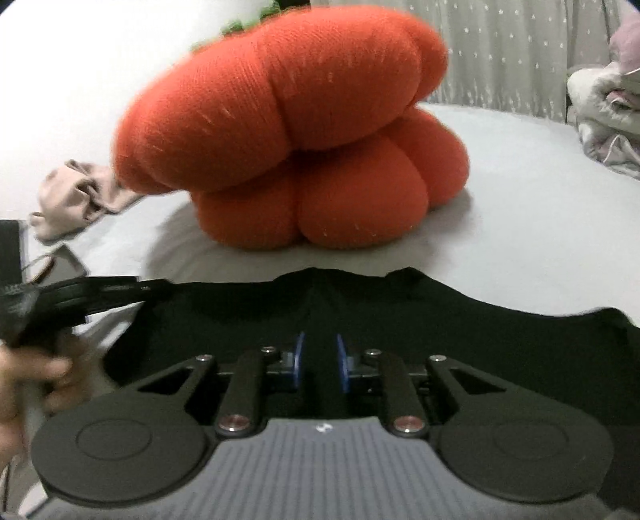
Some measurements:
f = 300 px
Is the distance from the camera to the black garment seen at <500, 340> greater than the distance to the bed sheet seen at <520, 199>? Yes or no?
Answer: no
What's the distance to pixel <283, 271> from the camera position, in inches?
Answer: around 10.8in
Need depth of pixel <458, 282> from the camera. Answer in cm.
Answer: around 22.7cm
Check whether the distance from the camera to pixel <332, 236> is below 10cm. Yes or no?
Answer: no
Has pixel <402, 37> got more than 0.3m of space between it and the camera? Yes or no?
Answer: no
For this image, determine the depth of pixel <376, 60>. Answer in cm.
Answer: around 16.7cm
